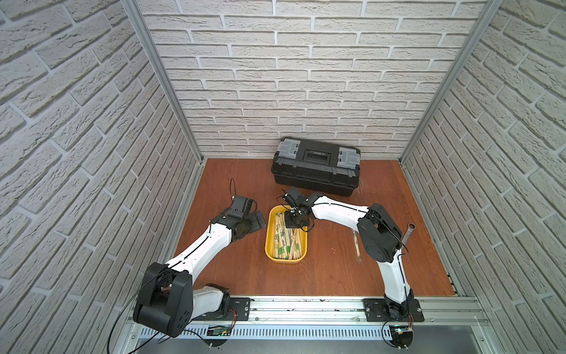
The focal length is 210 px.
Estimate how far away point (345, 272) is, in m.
0.843
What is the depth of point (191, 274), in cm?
44.0
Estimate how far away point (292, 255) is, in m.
0.850
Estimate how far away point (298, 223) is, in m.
0.832
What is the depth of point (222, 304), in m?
0.658
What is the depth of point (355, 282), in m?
0.825
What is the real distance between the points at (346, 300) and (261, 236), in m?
0.416
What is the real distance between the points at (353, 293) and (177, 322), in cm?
61.1
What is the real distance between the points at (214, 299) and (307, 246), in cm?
37.1
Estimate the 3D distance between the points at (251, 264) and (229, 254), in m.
0.103
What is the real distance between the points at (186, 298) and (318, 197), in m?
0.444
